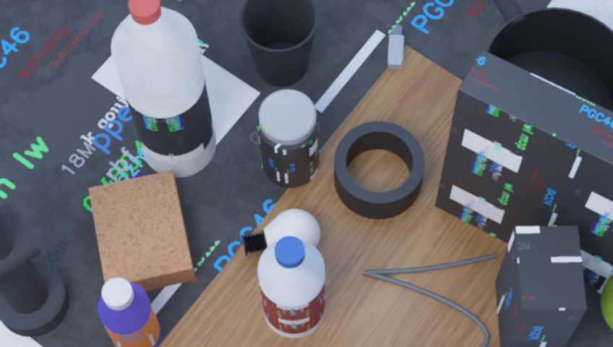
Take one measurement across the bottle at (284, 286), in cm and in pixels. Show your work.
True size: about 6.5 cm
Opposite edges: (260, 288), (324, 285)
Size in pixels = sqrt((324 - 260)^2 + (288 - 285)^2) = 64 px
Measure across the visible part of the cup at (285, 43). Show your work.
True size: about 7.4 cm
Opposite edges: (247, 43), (312, 43)
Size in pixels = 312 - 247 = 65 px
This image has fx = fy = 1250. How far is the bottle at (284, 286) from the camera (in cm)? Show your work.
Distance from the camera = focal length * true size / size in pixels = 1250 * 6.5 / 64 = 127.0 cm
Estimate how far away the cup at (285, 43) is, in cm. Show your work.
Distance from the camera = focal length * true size / size in pixels = 1250 * 7.4 / 65 = 142.3 cm
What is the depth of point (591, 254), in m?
1.333
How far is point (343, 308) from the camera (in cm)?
139.7
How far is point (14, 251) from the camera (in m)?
1.221
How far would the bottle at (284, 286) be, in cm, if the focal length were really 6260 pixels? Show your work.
Distance from the camera = focal length * true size / size in pixels = 6260 * 6.5 / 64 = 635.8 cm
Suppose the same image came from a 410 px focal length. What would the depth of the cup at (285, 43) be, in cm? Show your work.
Distance from the camera = focal length * true size / size in pixels = 410 * 7.4 / 65 = 46.7 cm
